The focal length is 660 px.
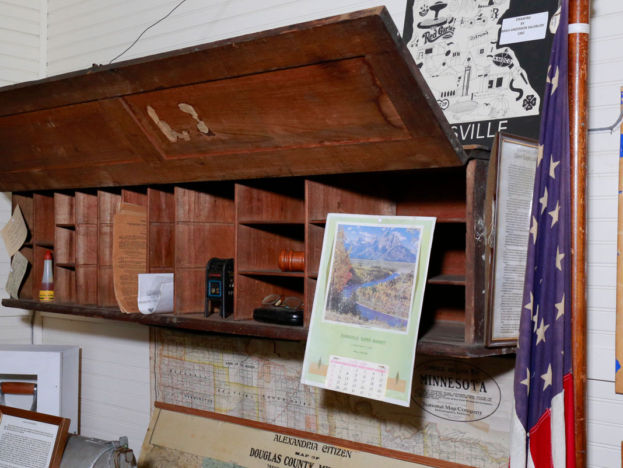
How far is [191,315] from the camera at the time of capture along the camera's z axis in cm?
289

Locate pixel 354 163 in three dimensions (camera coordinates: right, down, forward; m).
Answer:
(0.15, -0.24, 2.32)

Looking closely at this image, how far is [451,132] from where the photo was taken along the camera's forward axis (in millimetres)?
2059

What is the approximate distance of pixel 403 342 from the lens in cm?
217

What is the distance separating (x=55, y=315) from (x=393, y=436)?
2.42 m

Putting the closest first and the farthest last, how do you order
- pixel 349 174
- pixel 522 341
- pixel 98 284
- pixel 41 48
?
1. pixel 522 341
2. pixel 349 174
3. pixel 98 284
4. pixel 41 48

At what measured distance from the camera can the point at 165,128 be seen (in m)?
2.63

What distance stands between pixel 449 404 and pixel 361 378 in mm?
561

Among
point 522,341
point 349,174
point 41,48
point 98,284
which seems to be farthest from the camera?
point 41,48

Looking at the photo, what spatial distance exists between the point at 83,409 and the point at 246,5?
254cm

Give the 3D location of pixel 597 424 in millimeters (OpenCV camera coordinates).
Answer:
(961, 641, 2303)

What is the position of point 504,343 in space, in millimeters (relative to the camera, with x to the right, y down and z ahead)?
(625, 354, 2195)

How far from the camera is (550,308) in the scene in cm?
205

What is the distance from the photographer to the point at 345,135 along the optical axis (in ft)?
7.35

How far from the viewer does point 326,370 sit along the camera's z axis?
2.30 meters

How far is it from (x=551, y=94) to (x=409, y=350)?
905 millimetres

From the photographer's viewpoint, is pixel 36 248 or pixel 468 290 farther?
pixel 36 248

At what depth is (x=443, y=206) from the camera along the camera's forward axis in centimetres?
267

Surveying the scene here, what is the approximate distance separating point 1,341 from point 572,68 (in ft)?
11.8

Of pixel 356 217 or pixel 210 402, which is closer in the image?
pixel 356 217

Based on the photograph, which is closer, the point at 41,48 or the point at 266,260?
the point at 266,260

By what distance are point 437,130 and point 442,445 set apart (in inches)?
50.3

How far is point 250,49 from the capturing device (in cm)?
209
